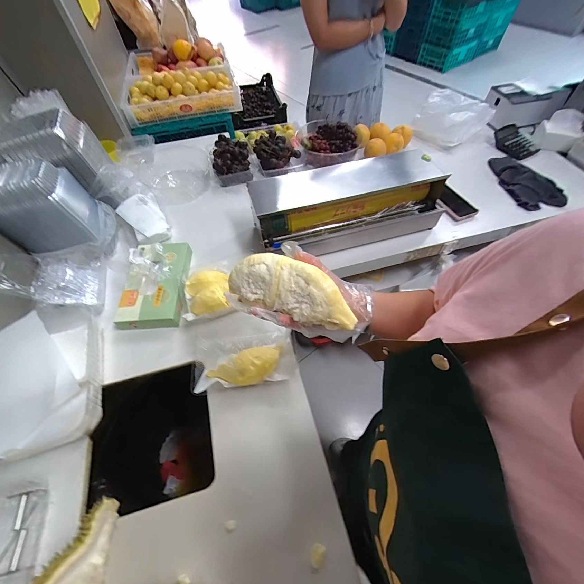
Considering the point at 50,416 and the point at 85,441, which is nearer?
the point at 50,416

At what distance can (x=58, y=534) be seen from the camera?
469mm

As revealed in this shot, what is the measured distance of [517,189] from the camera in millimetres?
850

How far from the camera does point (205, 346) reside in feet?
2.08

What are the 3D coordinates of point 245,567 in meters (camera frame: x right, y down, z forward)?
(-0.073, 0.432, 0.430)

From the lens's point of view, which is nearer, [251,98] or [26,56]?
[26,56]

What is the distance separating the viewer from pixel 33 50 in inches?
32.07

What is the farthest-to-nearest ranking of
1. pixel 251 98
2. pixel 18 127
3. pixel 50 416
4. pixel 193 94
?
pixel 251 98, pixel 193 94, pixel 18 127, pixel 50 416

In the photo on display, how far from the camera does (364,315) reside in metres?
0.40

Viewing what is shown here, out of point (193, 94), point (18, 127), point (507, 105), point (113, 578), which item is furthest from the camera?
point (193, 94)

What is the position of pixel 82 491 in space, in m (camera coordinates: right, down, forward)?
(-0.380, 0.362, 0.496)

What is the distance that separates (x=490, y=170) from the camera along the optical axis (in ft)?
3.03

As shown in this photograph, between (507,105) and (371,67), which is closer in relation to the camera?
(507,105)

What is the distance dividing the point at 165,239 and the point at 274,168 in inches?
16.75

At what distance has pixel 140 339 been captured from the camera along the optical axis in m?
0.66

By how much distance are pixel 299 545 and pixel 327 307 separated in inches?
16.05

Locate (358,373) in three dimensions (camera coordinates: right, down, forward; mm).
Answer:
(322, 391, 1321)

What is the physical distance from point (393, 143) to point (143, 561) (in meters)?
1.29

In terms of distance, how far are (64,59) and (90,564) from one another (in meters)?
1.28

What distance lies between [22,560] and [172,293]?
0.51 meters

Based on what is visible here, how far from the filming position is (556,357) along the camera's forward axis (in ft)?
0.57

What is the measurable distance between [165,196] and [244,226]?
0.31 meters

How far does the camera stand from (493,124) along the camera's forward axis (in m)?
1.00
